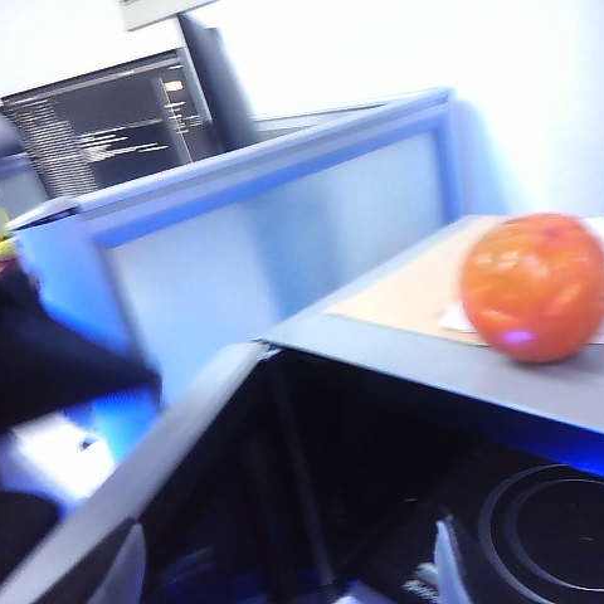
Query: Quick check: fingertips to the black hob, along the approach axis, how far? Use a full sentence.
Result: Projected onto the approach axis, the distance from the fingertips to the black hob comes to 24 cm.
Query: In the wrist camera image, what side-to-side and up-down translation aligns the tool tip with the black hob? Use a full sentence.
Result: The lateral and vertical move bringing the gripper in line with the black hob is 17 cm right and 33 cm down.
